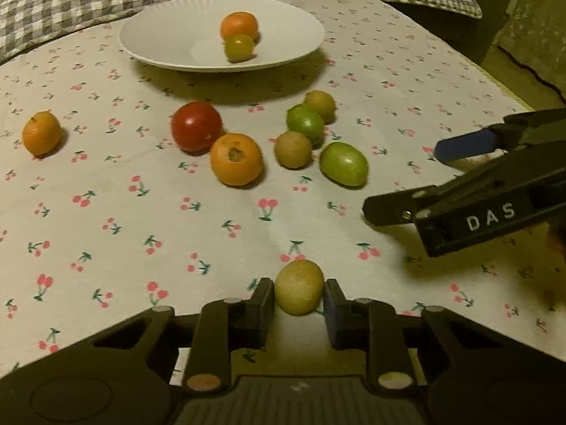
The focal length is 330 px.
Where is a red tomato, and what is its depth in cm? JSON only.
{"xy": [196, 126], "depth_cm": 20.6}
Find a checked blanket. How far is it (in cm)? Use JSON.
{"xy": [62, 8], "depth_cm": 29.7}
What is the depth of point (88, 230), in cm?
17.3
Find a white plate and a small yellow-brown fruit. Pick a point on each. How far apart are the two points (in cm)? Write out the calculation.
White plate: at (164, 33), depth ≈ 29.4 cm
Small yellow-brown fruit: at (300, 286), depth ≈ 14.7 cm
Gap in the image plane ≈ 26.8 cm
Depth gap = 29.4 − 14.7 = 14.7 cm
Total distance = √(gap in the image plane² + depth gap²) = √(26.8² + 14.7²) = 30.6 cm
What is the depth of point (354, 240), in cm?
19.6
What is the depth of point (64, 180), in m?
0.191
